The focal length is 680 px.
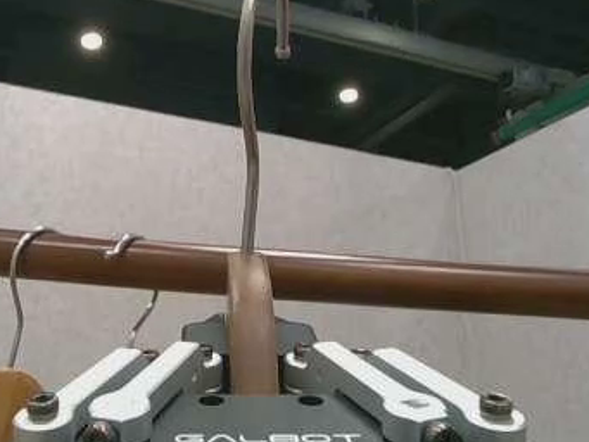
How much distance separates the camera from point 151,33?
191.75 inches

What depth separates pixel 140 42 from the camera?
206.47 inches

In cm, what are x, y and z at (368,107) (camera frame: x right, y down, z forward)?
(60.7, -95.7, 574.3)

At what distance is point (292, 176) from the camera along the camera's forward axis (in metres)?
2.19

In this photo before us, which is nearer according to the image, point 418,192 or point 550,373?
point 550,373

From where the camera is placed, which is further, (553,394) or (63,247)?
(553,394)

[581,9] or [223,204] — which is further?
[581,9]

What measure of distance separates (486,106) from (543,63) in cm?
59.6

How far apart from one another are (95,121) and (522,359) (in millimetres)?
1428

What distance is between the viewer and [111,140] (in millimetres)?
1963

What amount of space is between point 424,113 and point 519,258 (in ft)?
11.32

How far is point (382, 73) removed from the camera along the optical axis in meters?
5.07

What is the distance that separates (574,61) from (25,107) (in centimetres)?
431.4

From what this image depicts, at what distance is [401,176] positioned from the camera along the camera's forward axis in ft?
7.72

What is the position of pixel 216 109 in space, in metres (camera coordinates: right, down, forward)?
(-0.649, -0.925, 5.519)

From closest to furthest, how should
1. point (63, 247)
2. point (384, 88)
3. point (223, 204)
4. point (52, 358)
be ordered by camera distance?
point (63, 247)
point (52, 358)
point (223, 204)
point (384, 88)

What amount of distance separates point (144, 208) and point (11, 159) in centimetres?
40.4

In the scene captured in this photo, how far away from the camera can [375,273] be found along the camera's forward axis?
1.091 ft

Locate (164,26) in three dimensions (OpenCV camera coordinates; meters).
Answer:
(-0.943, -1.417, 4.772)

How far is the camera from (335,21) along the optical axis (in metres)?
3.94

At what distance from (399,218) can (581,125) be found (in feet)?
2.07

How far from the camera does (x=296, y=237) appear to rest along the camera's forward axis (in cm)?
211.9

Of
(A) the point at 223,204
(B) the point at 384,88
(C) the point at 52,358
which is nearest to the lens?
(C) the point at 52,358
